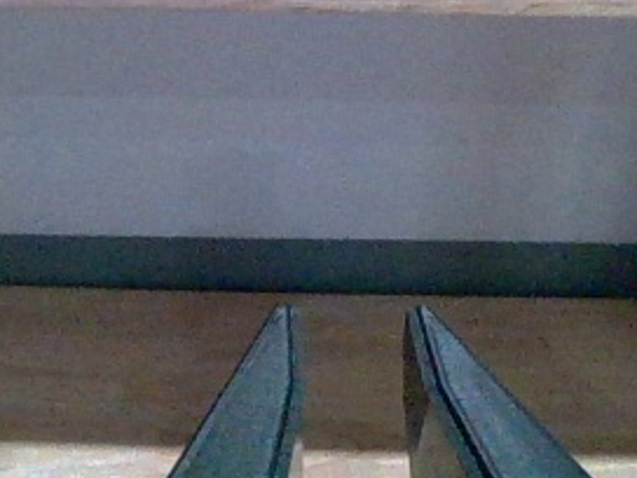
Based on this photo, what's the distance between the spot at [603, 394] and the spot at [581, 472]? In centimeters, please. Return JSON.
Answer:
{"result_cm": 67.4}
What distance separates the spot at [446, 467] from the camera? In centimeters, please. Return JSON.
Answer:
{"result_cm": 8.5}
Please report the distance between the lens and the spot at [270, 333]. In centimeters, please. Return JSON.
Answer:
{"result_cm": 9.3}
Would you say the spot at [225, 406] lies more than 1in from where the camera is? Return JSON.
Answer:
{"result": true}
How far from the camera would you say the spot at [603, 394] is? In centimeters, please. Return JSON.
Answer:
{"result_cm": 71.8}
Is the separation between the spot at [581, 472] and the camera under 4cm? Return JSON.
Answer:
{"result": false}
